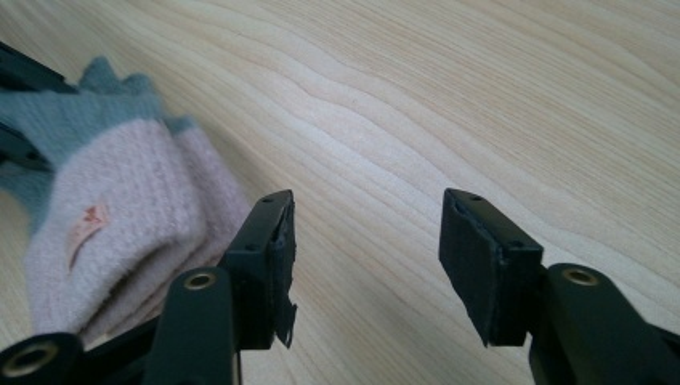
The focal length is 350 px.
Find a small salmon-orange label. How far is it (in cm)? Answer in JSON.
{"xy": [93, 220], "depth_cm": 12.4}
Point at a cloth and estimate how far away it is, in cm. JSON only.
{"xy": [138, 220], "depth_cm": 12.2}
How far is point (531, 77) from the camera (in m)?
0.185
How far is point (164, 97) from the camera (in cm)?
19.9
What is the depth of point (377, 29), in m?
0.207
